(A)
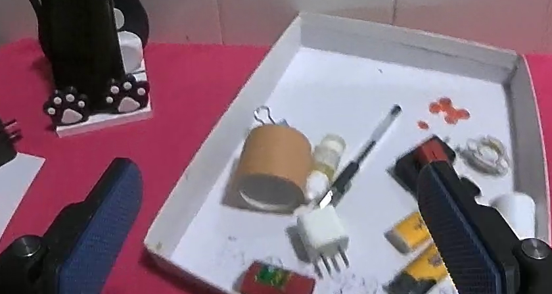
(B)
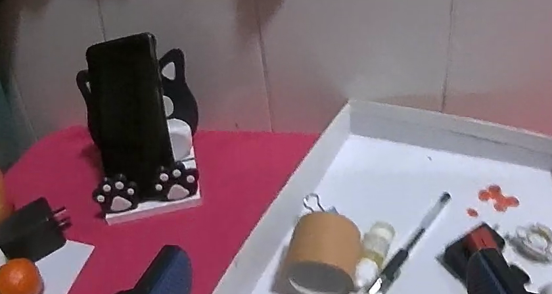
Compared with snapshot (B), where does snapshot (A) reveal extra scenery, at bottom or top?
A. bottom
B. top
A
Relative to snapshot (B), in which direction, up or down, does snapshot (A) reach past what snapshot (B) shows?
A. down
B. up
A
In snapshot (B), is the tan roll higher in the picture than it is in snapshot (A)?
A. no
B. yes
A
